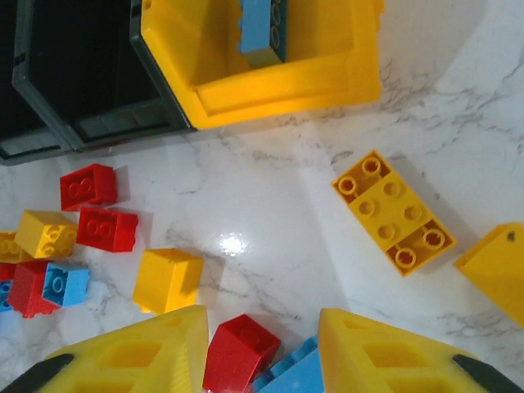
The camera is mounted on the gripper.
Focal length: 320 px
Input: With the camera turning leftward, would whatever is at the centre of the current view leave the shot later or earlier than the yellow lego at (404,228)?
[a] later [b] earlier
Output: a
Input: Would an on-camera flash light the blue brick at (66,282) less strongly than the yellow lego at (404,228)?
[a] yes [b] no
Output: a
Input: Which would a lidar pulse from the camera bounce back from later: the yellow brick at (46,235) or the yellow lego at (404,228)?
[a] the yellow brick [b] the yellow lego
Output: a
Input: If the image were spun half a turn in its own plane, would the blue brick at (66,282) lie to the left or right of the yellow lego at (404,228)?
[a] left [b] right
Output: b
